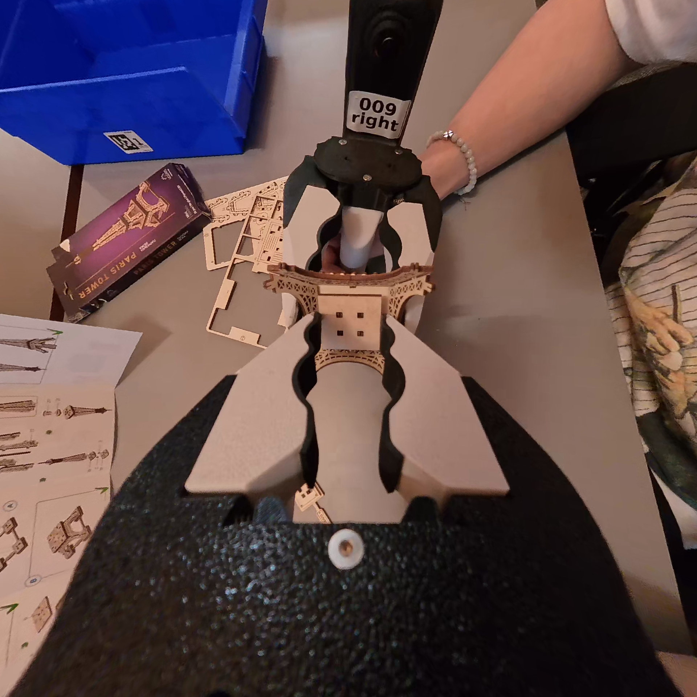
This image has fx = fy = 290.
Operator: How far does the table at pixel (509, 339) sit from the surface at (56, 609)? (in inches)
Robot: Roughly 19 in.
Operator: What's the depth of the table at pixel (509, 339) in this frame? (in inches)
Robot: Roughly 11 in.
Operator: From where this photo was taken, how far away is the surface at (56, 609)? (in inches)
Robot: Roughly 10 in.
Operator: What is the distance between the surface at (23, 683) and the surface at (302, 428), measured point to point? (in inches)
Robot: Roughly 2 in.
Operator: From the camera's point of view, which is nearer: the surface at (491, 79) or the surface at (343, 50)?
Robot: The surface at (491, 79).
